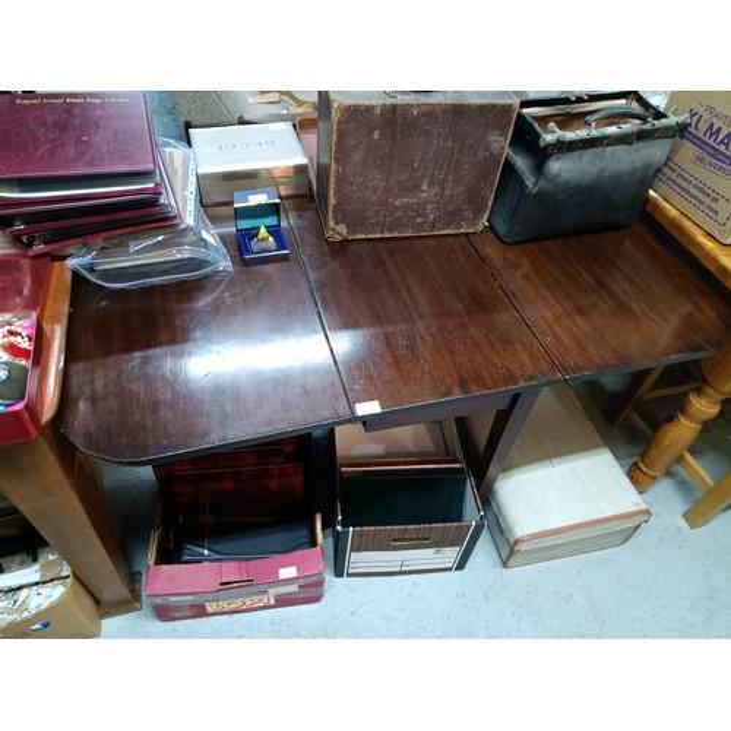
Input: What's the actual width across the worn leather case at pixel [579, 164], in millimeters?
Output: about 405 mm
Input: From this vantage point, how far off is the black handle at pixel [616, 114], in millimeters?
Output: about 1417 mm
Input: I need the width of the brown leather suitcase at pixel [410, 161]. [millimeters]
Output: about 369 mm
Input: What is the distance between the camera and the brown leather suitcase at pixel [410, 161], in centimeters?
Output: about 139.1 cm
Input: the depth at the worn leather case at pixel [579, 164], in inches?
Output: about 55.1 in
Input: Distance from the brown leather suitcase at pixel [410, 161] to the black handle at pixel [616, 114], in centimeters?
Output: about 40.9 cm
